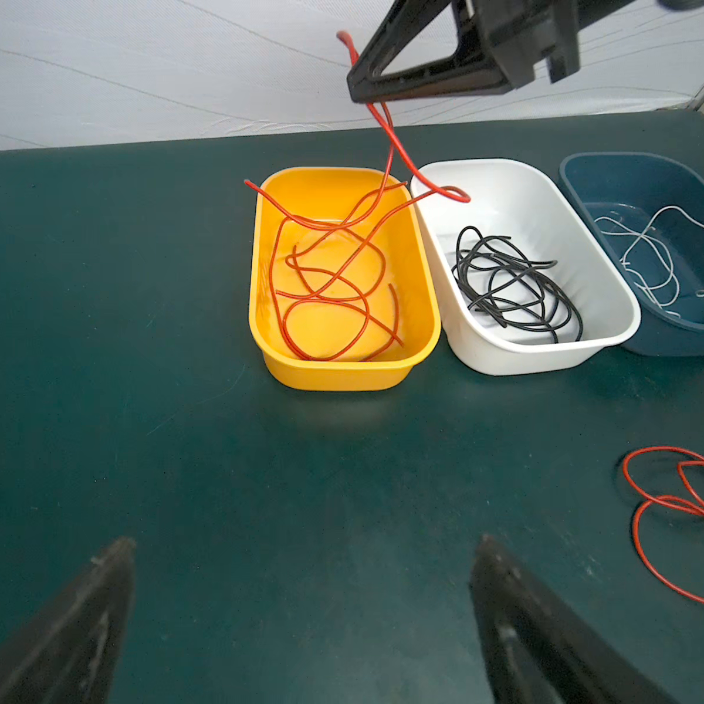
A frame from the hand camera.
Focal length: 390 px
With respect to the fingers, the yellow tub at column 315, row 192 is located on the right.
